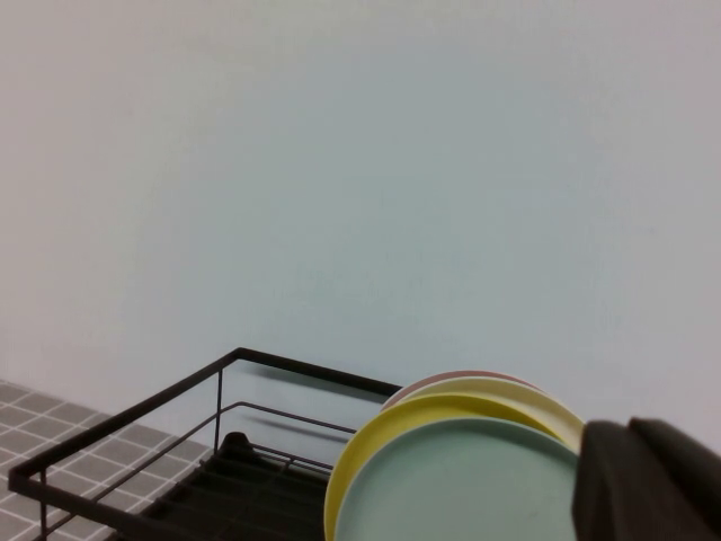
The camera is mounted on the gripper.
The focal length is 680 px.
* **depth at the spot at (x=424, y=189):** 0.58 m
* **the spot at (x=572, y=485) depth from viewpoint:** 0.42 m
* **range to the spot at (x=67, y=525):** 0.53 m
